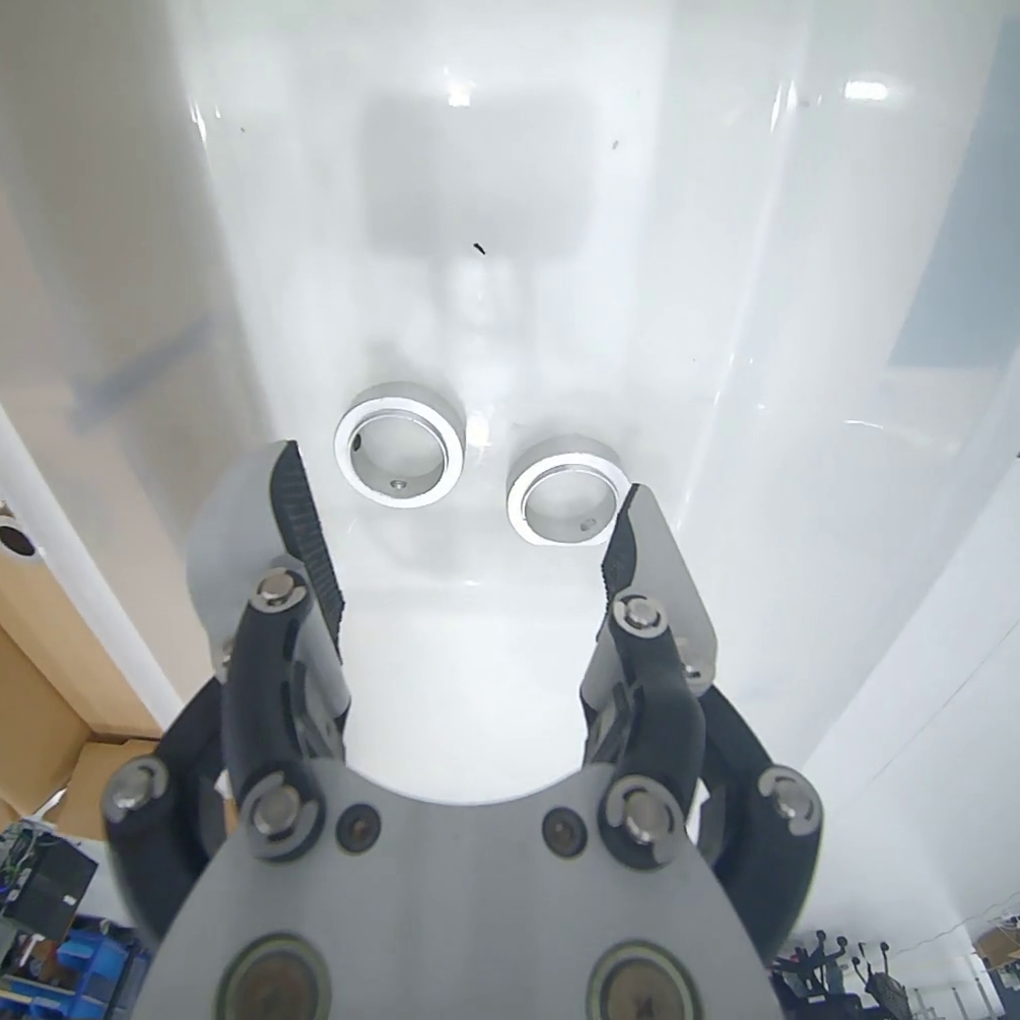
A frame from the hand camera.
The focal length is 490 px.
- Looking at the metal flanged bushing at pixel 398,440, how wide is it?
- 2.0 inches
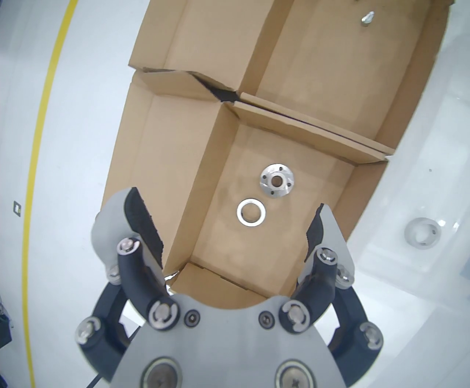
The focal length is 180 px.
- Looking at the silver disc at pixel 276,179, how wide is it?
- 2.2 inches
